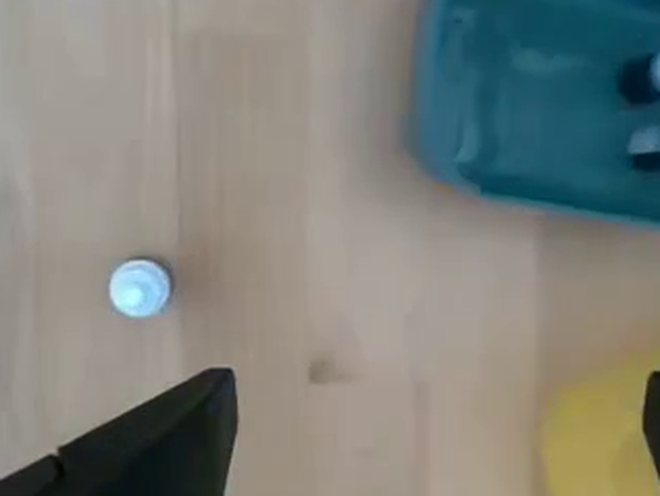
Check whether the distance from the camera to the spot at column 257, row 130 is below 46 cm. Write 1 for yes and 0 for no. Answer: 1
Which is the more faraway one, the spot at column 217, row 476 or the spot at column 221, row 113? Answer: The spot at column 221, row 113 lies farther out.
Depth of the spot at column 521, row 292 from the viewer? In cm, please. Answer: Roughly 27.2 cm.
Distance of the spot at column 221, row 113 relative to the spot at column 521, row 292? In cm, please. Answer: Looks like 13.6 cm.
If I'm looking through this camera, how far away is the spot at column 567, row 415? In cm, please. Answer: The spot at column 567, row 415 sits about 25.7 cm away.
